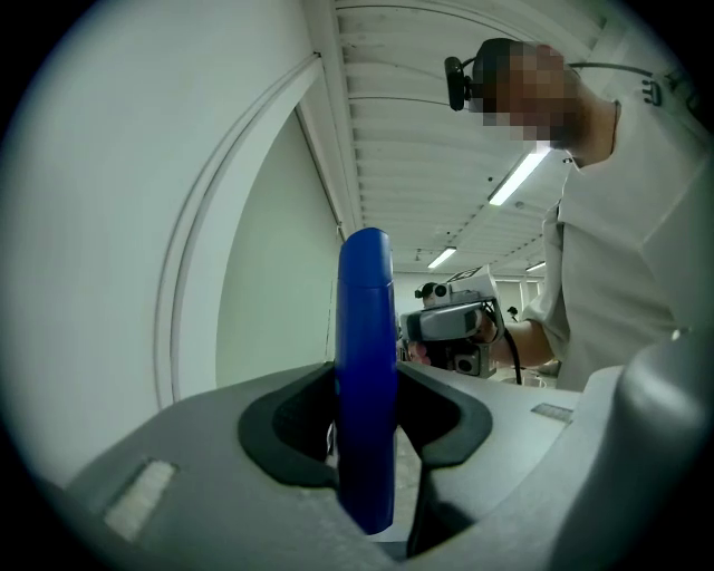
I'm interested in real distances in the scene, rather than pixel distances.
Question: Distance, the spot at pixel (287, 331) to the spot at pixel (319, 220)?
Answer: 1.09 meters

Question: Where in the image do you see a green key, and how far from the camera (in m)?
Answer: not in the image

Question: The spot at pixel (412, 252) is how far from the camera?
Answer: 3.80 meters

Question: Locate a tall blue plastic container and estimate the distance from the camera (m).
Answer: (365, 380), 0.08 meters

